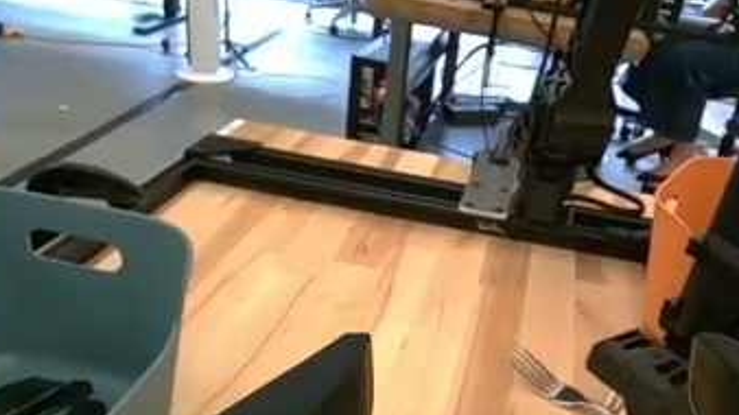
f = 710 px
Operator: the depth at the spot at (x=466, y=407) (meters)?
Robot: 0.47
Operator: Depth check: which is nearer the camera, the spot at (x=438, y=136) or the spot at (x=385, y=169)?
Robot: spot at (x=385, y=169)
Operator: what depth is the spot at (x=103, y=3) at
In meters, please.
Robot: 4.61
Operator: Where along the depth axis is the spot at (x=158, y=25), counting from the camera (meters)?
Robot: 4.24
